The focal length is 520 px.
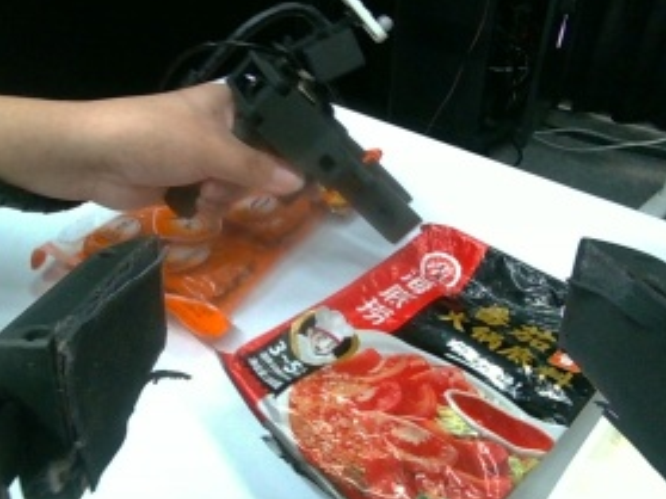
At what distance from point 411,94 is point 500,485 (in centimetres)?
149.7

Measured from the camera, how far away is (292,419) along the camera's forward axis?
0.802 feet

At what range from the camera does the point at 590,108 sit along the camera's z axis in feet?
6.837

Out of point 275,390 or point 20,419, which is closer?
point 20,419

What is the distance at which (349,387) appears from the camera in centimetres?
26.0

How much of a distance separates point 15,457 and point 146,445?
22.1cm

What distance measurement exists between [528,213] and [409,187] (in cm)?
10.4

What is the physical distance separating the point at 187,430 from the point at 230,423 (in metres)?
0.023

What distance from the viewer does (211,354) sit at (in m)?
0.314

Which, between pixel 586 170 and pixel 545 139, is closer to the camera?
pixel 586 170

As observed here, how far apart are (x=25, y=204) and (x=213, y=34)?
129.8 centimetres

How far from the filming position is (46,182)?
28.1 centimetres

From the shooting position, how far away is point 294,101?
0.268 meters

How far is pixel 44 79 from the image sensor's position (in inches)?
44.22

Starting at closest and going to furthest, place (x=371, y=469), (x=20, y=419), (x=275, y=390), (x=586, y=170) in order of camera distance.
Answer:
1. (x=20, y=419)
2. (x=371, y=469)
3. (x=275, y=390)
4. (x=586, y=170)

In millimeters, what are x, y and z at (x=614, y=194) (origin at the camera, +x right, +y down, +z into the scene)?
(877, -172, 1647)

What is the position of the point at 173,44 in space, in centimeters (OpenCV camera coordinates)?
(-42.5, -54.5, 135.0)

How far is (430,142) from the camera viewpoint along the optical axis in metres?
0.551

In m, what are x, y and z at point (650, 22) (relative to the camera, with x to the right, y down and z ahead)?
(1.086, -0.778, 1.801)

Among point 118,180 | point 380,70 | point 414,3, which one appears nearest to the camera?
point 118,180

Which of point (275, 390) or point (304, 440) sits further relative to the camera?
point (275, 390)

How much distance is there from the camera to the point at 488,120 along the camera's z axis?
178.2cm

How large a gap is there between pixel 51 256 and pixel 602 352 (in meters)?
0.375
